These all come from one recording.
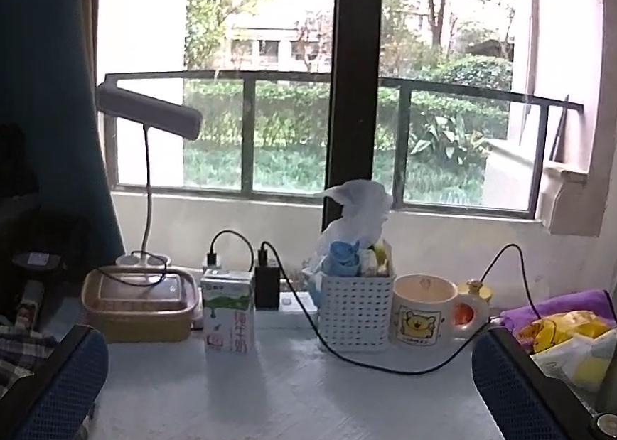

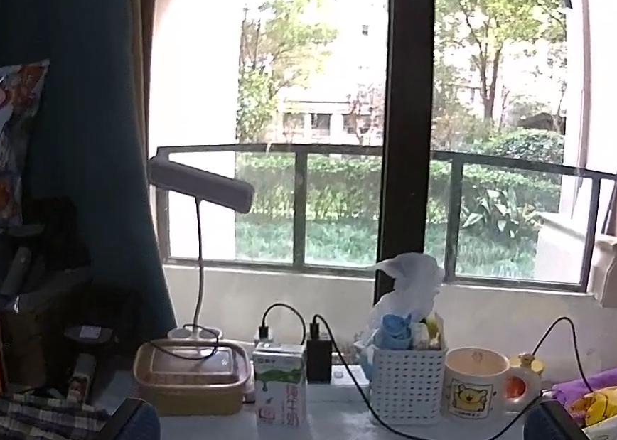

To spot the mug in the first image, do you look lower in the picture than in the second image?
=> no
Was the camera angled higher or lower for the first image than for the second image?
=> lower
